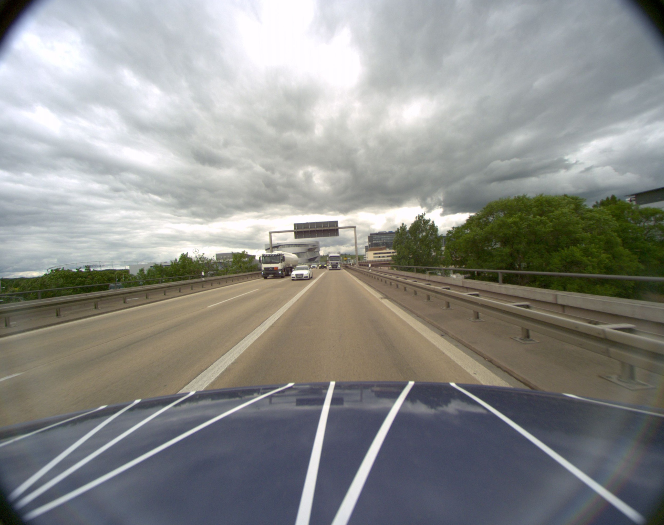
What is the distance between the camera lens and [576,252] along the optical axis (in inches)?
1277

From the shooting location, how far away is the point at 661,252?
125ft

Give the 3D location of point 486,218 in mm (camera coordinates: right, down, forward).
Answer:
(31137, -9433, 47468)

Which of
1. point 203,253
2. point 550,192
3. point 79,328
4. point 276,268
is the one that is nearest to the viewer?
point 79,328

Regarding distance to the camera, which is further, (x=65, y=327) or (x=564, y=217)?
(x=564, y=217)

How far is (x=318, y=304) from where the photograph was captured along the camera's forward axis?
31.6 feet

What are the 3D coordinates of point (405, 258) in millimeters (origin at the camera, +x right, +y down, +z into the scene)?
(10956, -1001, 35338)

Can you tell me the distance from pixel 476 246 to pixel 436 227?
16117 millimetres

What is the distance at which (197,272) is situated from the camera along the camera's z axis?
34.6m

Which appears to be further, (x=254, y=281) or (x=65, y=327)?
(x=254, y=281)

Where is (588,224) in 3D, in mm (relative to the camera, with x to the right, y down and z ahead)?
(40401, -6356, 36933)

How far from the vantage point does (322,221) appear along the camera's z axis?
138 feet

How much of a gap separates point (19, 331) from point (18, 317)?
1.49ft

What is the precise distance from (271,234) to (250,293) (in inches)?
1119

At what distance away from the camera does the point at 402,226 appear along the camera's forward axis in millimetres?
38299

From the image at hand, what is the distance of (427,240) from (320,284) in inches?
961

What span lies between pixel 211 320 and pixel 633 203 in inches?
2763

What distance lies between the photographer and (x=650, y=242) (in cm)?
3936

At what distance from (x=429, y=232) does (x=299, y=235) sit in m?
22.0

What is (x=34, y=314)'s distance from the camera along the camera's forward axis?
761 cm

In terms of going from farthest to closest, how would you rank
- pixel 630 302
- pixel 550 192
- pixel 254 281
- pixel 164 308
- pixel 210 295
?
pixel 630 302, pixel 550 192, pixel 254 281, pixel 210 295, pixel 164 308

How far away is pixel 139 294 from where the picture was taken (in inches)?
460

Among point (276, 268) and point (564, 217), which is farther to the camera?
point (564, 217)
